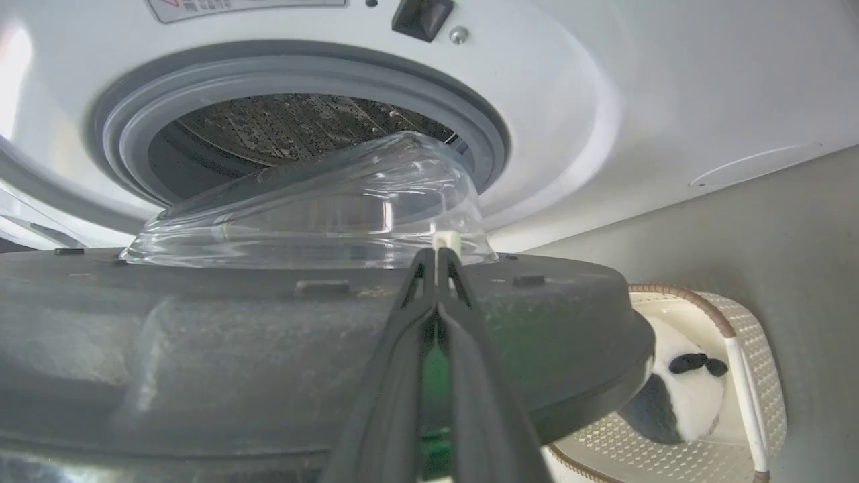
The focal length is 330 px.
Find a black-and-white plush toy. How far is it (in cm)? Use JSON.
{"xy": [672, 410], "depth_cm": 37.2}
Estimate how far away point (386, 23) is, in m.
0.145
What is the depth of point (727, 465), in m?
0.358
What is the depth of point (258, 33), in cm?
14.4
